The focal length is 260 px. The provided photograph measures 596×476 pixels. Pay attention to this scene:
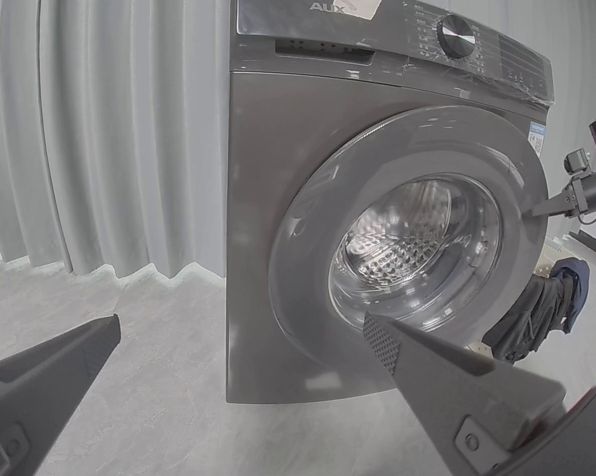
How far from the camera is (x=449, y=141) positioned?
12.96 inches

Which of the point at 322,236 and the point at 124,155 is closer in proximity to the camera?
the point at 322,236

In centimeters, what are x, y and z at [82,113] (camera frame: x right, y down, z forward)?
(-69.2, -39.2, 59.9)

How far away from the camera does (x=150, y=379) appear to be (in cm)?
60.8

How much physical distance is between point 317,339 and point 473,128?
405mm

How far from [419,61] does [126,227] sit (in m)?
0.980

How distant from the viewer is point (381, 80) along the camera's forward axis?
0.951 feet

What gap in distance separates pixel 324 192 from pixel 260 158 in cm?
8.9

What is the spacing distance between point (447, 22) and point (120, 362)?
101.7 cm

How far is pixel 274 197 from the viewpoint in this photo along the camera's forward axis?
0.343 metres

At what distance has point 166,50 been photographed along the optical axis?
1.927 ft

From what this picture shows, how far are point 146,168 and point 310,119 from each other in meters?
0.689

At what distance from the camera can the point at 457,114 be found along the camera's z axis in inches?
12.10

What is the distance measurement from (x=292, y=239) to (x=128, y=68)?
778mm

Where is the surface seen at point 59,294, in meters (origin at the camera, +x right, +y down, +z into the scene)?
(-0.866, 0.261, 0.730)

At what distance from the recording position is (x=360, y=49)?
265mm

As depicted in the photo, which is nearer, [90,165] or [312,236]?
[312,236]

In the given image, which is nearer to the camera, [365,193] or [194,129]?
[365,193]

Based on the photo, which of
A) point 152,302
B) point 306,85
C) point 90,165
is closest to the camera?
point 306,85

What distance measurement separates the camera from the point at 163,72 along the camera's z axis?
2.014 ft

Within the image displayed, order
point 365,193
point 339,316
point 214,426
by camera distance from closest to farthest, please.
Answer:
point 365,193
point 339,316
point 214,426

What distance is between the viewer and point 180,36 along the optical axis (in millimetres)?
597

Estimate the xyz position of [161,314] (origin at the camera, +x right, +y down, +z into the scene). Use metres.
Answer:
(-0.447, 0.277, 0.812)
